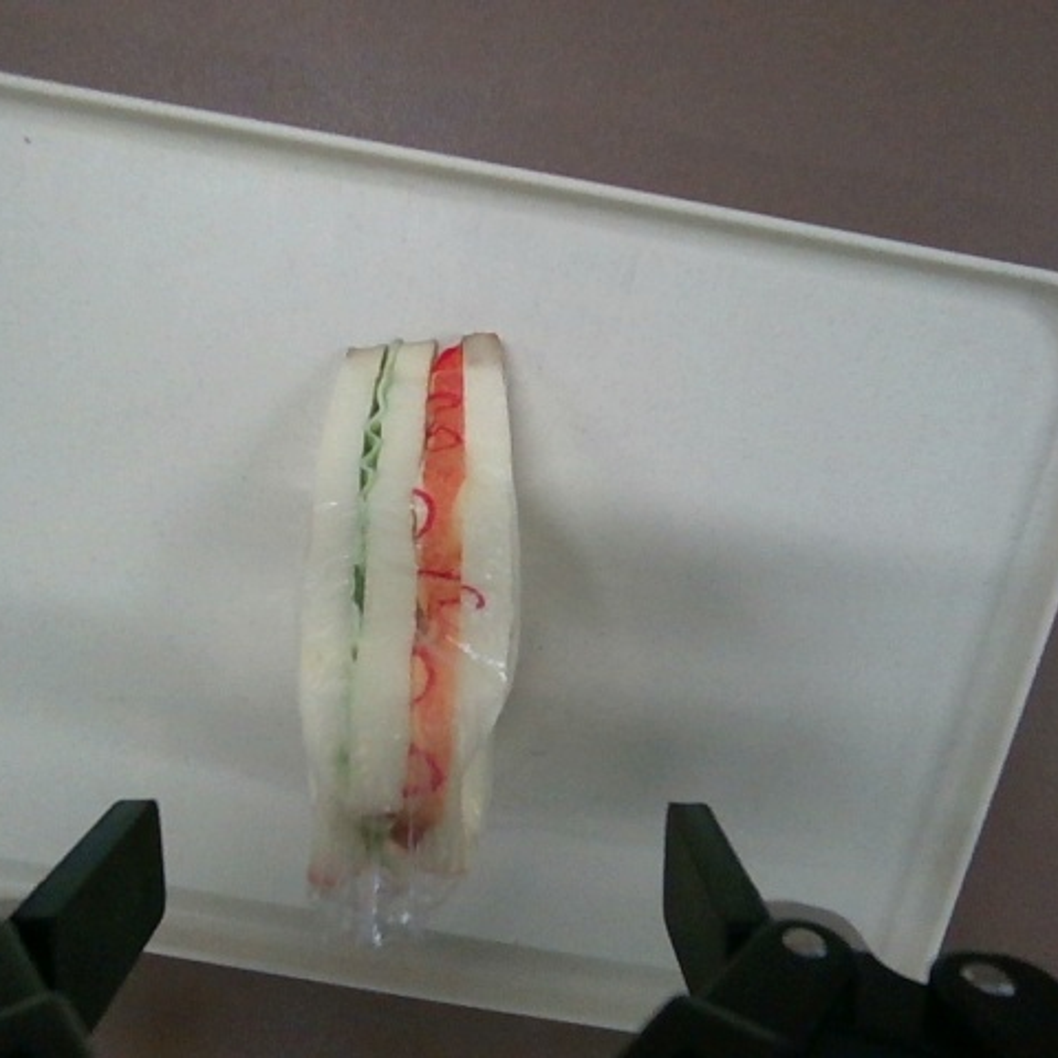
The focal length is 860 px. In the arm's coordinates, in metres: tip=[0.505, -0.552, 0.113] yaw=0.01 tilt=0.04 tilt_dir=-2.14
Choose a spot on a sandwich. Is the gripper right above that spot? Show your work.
Sandwich: pixel (408, 662)
Where the gripper would land: (430, 759)
Offset right in the image ≈ -0.005 m
Offset up in the image ≈ 0.019 m
Image right, in the arm's axes = (cos(yaw), sin(yaw)) = (cos(0.01), sin(0.01)) = (1.000, 0.010)
Image up, in the arm's axes = (-sin(yaw), cos(yaw)) = (-0.010, 1.000)
Move = offset right · image right + offset up · image up = -0.005 · (1.000, 0.010) + 0.019 · (-0.010, 1.000) = (-0.005, 0.019) m
Target = tip + move = (0.505, -0.552) + (-0.005, 0.019) = (0.500, -0.533) m
Length of the move = √((-0.005)² + 0.019²) = 0.01965 m
Lined up (within 0.02 m)? 0.01965 < 0.02, so yes
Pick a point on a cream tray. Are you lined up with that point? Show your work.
Cream tray: pixel (38, 400)
Where the gripper would land: (430, 759)
Offset right in the image ≈ -0.124 m
Offset up in the image ≈ 0.076 m
Image right, in the arm's axes = (cos(yaw), sin(yaw)) = (cos(0.01), sin(0.01)) = (1.000, 0.010)
Image up, in the arm's axes = (-sin(yaw), cos(yaw)) = (-0.010, 1.000)
Move = offset right · image right + offset up · image up = -0.124 · (1.000, 0.010) + 0.076 · (-0.010, 1.000) = (-0.125, 0.075) m
Target = tip + move = (0.505, -0.552) + (-0.125, 0.075) = (0.380, -0.477) m
Length of the move = √((-0.125)² + 0.075²) = 0.146 m
Lined up (within 0.02 m)? 0.146 ≥ 0.02, so no
